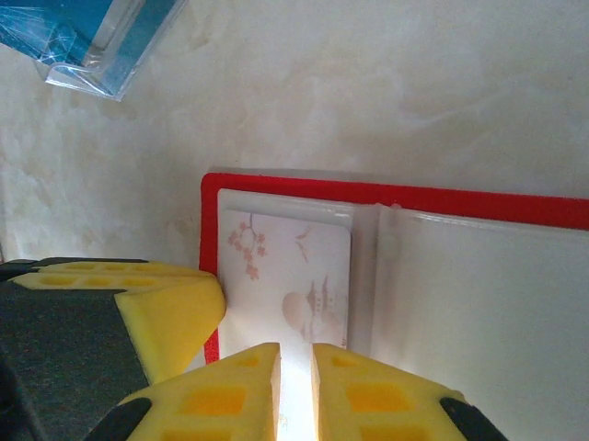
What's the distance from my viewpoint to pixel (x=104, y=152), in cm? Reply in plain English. Relative to the camera, pixel (x=104, y=152) sits at a depth of 19.1 centimeters.
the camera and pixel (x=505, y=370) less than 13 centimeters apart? Yes
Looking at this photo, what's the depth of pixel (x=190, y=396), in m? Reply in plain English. From the viewpoint of this photo, pixel (x=190, y=396) is 0.066 meters away.
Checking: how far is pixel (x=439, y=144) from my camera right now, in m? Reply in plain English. In camera coordinates, pixel (x=439, y=144) has a depth of 0.092 meters.
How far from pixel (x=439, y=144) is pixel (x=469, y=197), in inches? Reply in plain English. The distance from pixel (x=469, y=197) to pixel (x=439, y=144) is 0.6 inches.
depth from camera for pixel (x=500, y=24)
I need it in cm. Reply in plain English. From the lens, pixel (x=500, y=24) is about 8.0 centimeters away.
